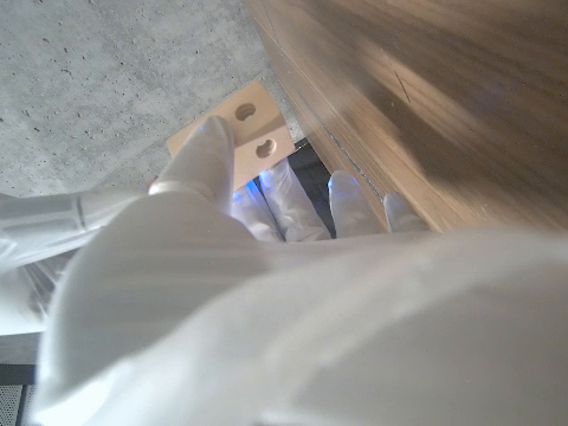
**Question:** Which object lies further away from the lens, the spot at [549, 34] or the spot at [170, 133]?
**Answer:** the spot at [170, 133]

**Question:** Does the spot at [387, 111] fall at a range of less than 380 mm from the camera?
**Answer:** yes

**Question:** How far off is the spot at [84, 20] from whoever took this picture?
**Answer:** around 575 mm

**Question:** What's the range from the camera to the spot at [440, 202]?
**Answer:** around 197 mm

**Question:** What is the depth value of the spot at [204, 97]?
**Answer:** around 742 mm

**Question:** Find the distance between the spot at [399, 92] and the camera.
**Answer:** around 177 mm

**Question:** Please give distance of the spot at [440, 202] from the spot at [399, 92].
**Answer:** around 84 mm

